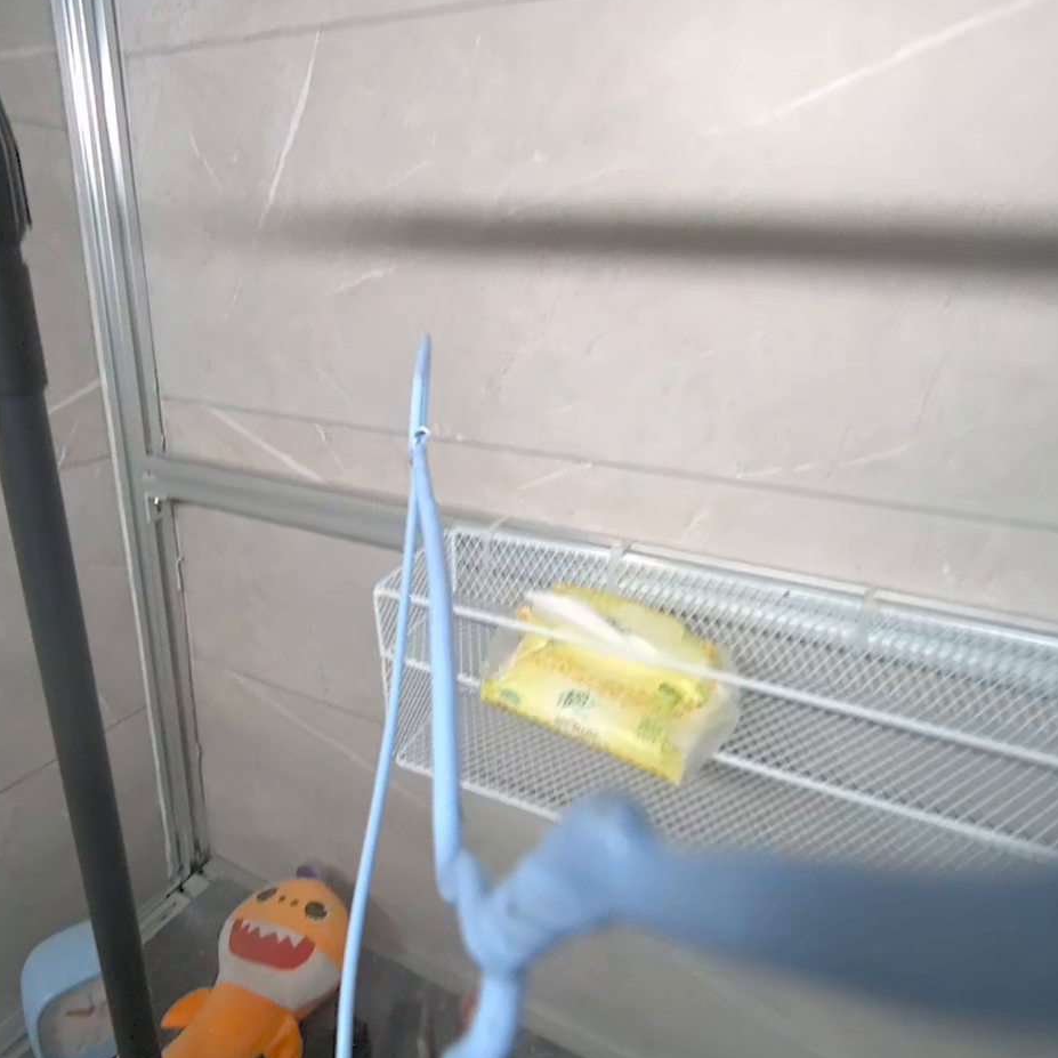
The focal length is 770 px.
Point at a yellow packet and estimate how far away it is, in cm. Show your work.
Location: (612, 685)
Endpoints: (521, 633), (734, 727)
Apparent size = √((734 − 521)² + (727 − 633)²) = 233 px
Real size ≈ 12.8 cm
Distance = focal length × real size ÷ apparent size = 770 × 12.8 ÷ 233 = 42.3 cm
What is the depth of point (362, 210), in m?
0.555
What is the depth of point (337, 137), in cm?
54.6
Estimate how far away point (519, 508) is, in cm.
56.8
